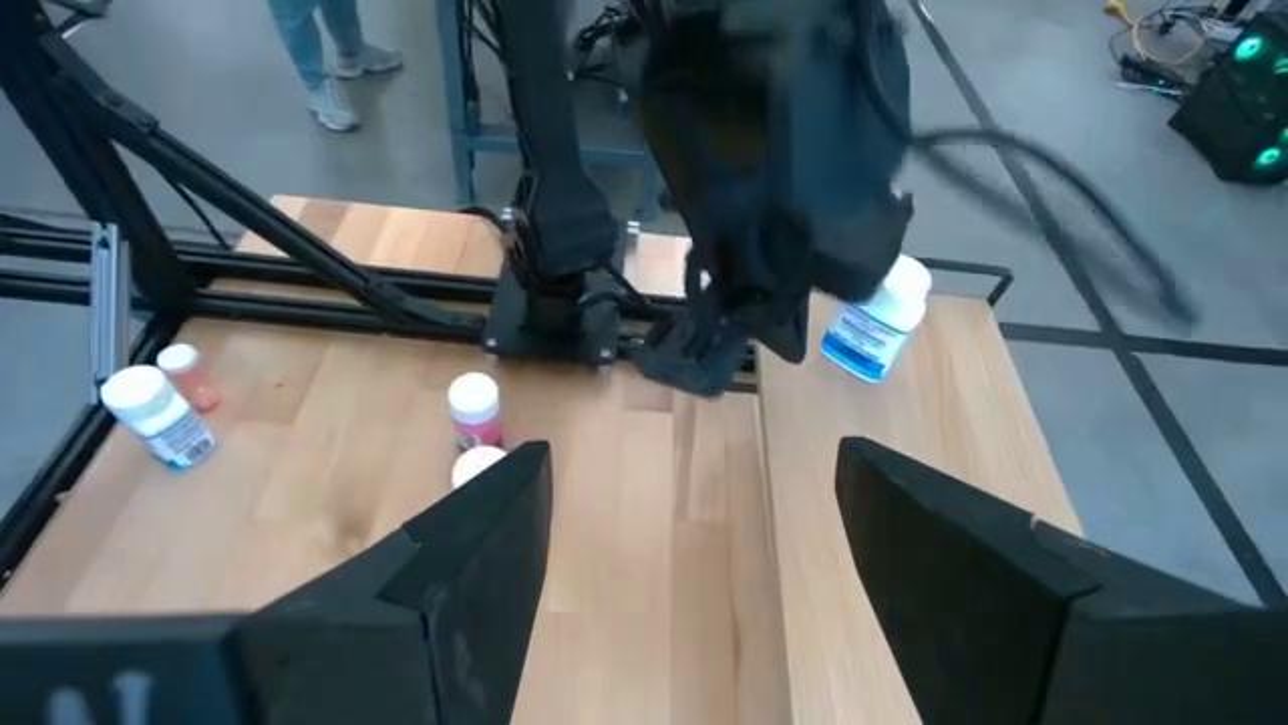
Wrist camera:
**Question:** What translation vector, in centimeters, points from the camera to the white bottle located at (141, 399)? Axes: x forward, y right, z up.
**Answer:** (46.4, -36.2, -3.1)

